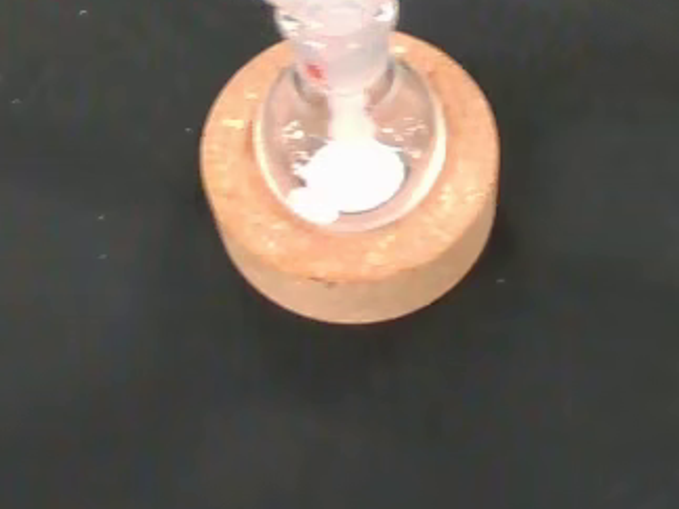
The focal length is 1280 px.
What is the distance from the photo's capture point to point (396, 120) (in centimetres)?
32.4

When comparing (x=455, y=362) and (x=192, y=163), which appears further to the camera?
(x=192, y=163)

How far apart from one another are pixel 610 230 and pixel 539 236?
0.021m

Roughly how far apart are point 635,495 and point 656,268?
65 mm

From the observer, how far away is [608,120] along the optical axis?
0.376 m

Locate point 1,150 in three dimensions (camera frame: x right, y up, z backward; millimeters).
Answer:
(-97, 30, -382)

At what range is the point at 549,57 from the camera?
38.7 cm

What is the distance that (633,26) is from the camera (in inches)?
15.37

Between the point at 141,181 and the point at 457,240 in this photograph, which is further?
the point at 141,181

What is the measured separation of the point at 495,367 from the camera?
0.346 meters

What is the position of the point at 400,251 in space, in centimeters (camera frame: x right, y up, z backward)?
(1.6, 0.1, -33.2)

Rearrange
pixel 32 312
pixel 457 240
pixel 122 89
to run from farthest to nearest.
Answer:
pixel 122 89 → pixel 32 312 → pixel 457 240

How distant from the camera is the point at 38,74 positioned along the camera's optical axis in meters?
0.392

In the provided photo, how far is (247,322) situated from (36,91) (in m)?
0.099

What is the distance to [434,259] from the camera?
0.332 metres

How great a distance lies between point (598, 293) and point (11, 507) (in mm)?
162

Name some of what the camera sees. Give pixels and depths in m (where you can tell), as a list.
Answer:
- cork ring [352,202]
- small round-bottom flask [341,135]: 0.326 m

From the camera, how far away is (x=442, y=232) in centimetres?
33.3
